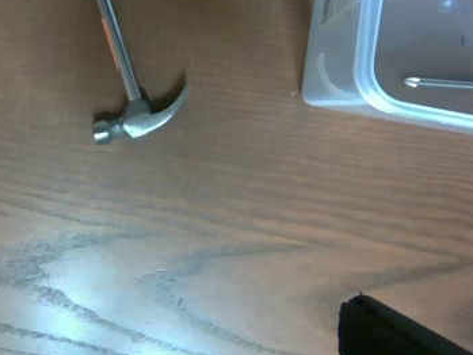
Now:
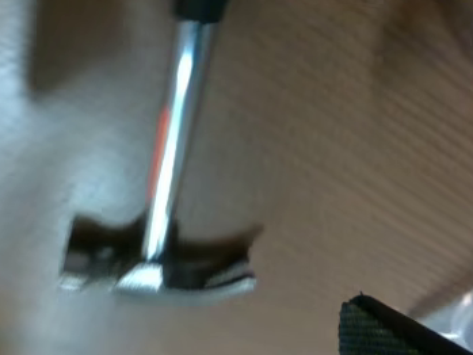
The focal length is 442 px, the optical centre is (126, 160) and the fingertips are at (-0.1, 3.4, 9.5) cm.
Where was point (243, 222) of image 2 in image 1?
[174, 73]
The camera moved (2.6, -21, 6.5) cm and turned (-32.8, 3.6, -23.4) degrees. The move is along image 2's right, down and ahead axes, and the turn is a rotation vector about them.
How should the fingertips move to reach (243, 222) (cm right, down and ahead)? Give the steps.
Same point in image 1: (174, 73)
Lens distortion: small
Without the rotation = (174, 73) rotated by (32.8, -3.6, 23.4) degrees = (261, -219)
Disparity in y = -219 − 222 = -441 px
Pixels from centre = -219 − 160 = -379 px
Depth = (focal length × move down − pixels from centre × move ahead) ÷ disparity = (442 × (-21) − (-379) × 6.5) ÷ (-441) = (-9282 − (-2463.5)) ÷ (-441) = -6818.5 ÷ (-441) = 15.5 cm
Right of the camera = (x − centre x) × depth ÷ focal length = (243 − 126) × 15.5 ÷ 442 = 4.1 cm
Down from the camera = (y − centre y) × depth ÷ focal length = (222 − 160) × 15.5 ÷ 442 = 2.2 cm
From the fingertips = (right, down, depth) − fingertips = (4.1, 2.2, 15.5) − (-0.1, 3.4, 9.5) = (4.2, -1.2, 6.0) cm
Between the fingers? no
